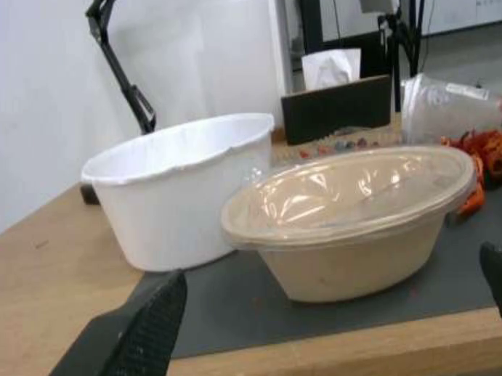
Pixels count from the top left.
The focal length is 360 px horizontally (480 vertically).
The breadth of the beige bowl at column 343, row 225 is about 6 in.
